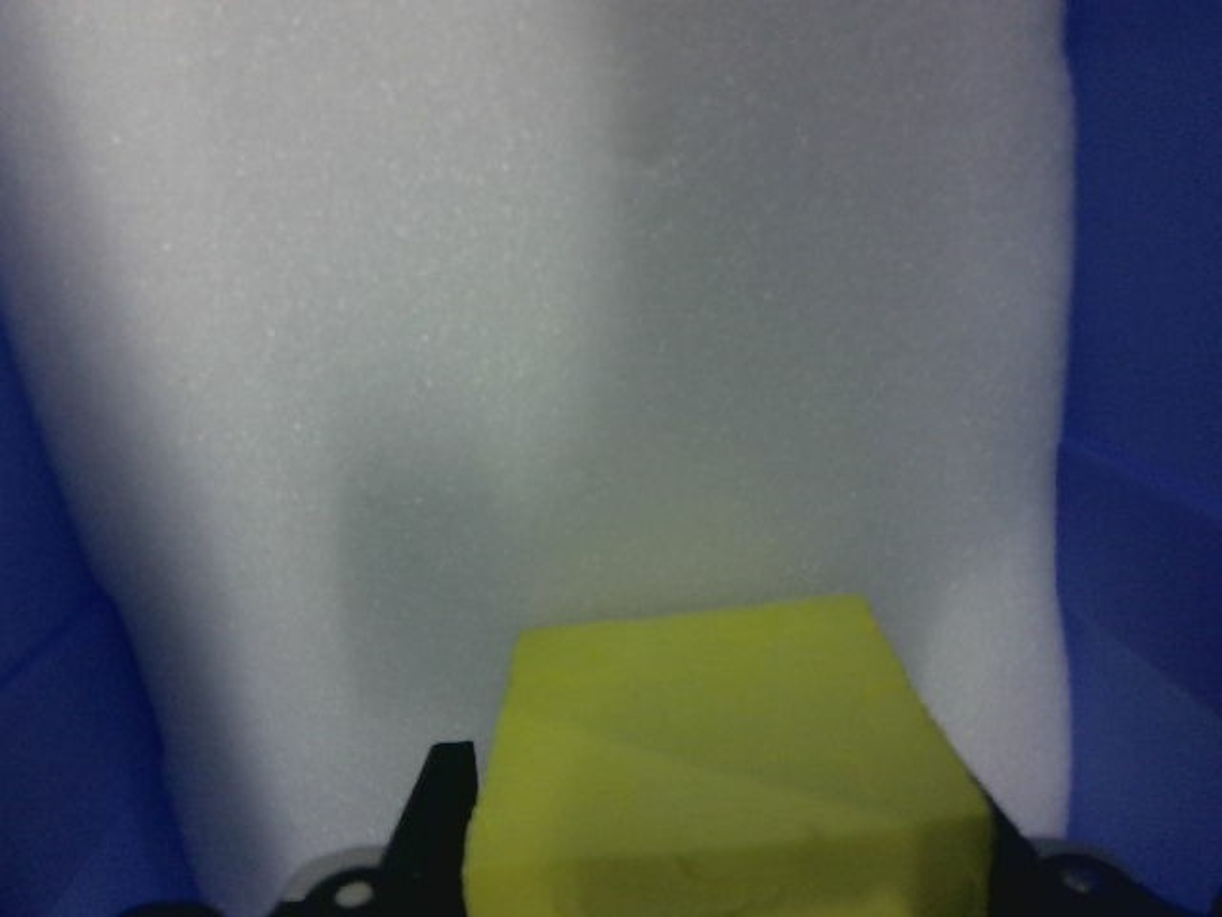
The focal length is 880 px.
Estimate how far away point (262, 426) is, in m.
0.150
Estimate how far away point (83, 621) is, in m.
0.150
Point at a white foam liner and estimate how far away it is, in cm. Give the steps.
Position in the image: (575, 325)
Opposite edges: (56, 456), (1053, 456)
Span in the image = 1053 − 56 = 997 px
True span ≈ 17.4 cm
Distance from the camera = focal length × true span ÷ span in the image = 880 × 17.4 ÷ 997 = 15.4 cm
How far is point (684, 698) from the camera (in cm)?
14.3
